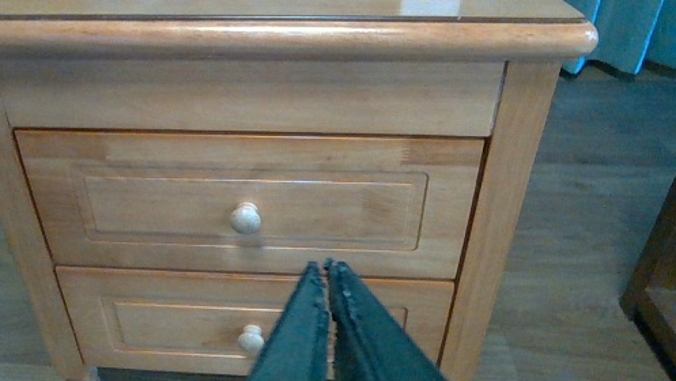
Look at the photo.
the drawer at (125, 200) len: 36.4 cm
depth reading for the drawer at (125, 200): 45.7 cm
